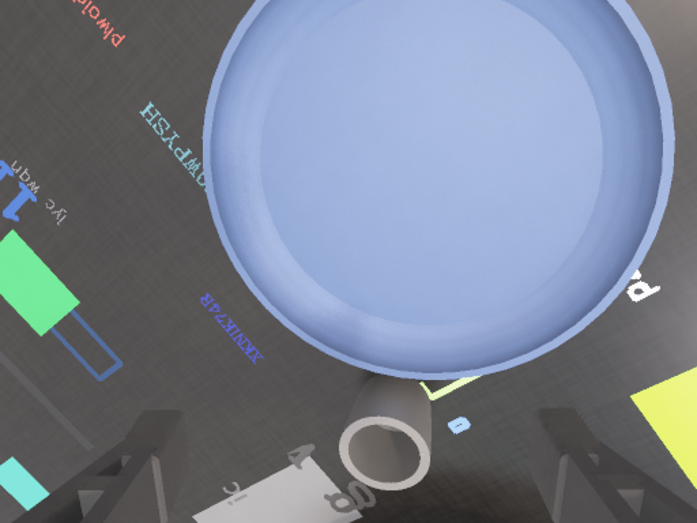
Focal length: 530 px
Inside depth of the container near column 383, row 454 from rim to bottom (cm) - 3.0cm
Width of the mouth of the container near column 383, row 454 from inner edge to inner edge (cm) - 2.9cm
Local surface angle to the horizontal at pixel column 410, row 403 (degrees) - 87°
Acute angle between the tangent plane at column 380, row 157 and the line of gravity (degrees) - 90°
